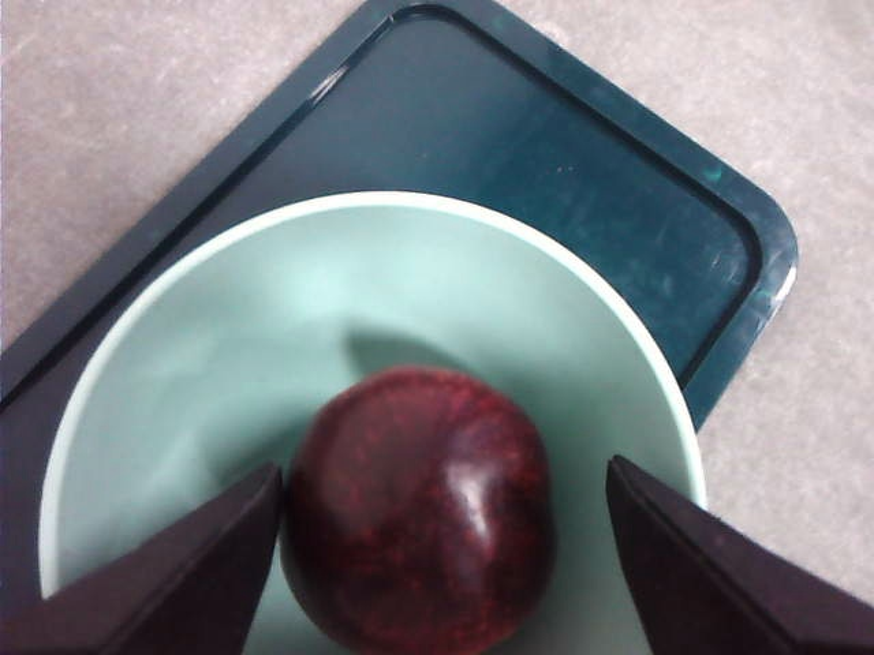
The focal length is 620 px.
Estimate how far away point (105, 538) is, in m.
0.118
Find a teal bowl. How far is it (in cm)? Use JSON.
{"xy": [410, 272], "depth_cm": 15.0}
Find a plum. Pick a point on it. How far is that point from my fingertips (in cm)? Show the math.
Where the fingertips would meet: at (452, 477), depth ≈ 12.3 cm
Plum: at (415, 513), depth ≈ 10.5 cm
Forward = object depth - fingertip depth = 10.5 - 12.3 = -1.8 cm
Right of the fingertips ≈ -0.6 cm
Down from the fingertips ≈ 0.2 cm
Distance = √(forward² + right² + down²) = √((-1.8)² + (-0.6)² + 0.2²) = 1.9 cm
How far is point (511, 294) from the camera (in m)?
0.144
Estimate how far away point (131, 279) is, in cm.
18.0
